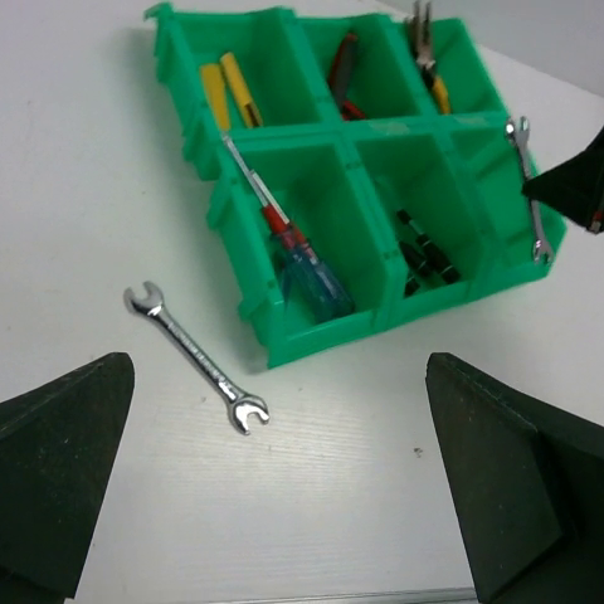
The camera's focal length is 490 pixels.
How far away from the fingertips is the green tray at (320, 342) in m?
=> 0.269 m.
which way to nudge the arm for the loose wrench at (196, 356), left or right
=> Left.
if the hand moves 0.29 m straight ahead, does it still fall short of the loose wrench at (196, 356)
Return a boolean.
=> False
